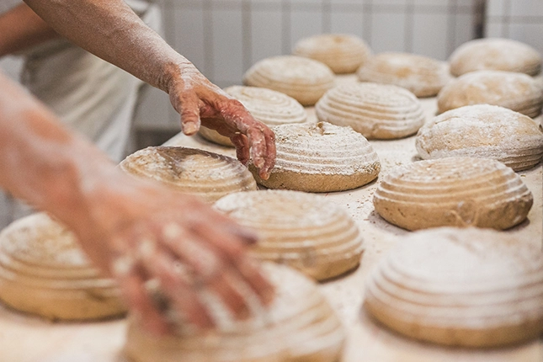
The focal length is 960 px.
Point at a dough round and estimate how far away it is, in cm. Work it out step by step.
Pixel: (452, 194)
Edge pixels: (375, 194), (531, 194)
Size in pixels = 531 - 375 = 156 px
True size ~ 21.0 cm
Depth = focal length * true size / size in pixels = 960 * 21.0 / 156 = 129.2 cm
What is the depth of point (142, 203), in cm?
94.0
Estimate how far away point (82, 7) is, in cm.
151.8
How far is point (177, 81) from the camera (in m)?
1.444
